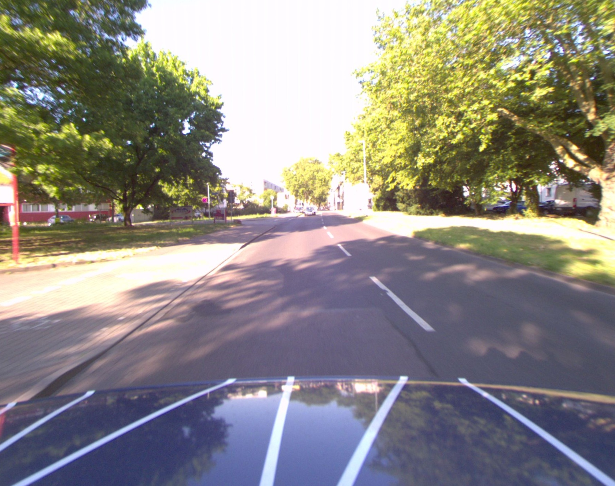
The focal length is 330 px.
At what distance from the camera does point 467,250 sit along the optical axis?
10.9 meters

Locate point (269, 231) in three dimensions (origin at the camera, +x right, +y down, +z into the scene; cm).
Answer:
(-254, -80, 2208)

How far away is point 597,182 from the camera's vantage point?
20633 mm

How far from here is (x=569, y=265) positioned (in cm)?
758

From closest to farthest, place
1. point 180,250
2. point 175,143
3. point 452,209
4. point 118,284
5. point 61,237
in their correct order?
point 118,284 → point 180,250 → point 61,237 → point 175,143 → point 452,209

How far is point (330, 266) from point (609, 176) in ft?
55.1

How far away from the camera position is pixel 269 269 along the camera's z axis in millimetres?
9049

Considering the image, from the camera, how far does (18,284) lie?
7390 millimetres

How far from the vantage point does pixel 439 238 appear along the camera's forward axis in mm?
13703

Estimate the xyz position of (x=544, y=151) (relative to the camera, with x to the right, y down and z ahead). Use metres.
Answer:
(14.34, -5.64, 20.55)

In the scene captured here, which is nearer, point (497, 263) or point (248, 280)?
point (248, 280)

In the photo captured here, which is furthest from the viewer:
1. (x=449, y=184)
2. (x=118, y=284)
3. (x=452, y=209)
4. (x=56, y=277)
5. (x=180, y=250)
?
(x=452, y=209)

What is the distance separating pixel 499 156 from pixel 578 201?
6.66 metres

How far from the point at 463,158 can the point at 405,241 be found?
15.7m

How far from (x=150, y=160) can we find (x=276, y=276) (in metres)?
15.3

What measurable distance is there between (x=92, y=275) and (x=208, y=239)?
797 centimetres

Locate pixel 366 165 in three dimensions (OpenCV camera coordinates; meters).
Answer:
(7.15, -9.64, 40.81)

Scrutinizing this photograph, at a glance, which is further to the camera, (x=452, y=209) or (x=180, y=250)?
(x=452, y=209)

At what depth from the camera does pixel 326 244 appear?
43.8 feet

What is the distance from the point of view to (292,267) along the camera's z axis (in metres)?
9.13

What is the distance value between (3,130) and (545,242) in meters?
15.1

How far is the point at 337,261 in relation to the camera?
9299 millimetres

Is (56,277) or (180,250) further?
(180,250)
